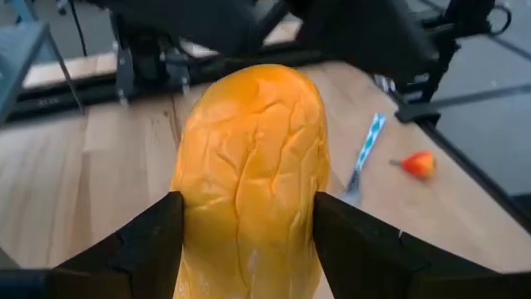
the fruit near [251, 170] vertical offset from gripper line, gripper frame	up by 0.018 m
the fruit near [251, 170] z-depth	0.096 m
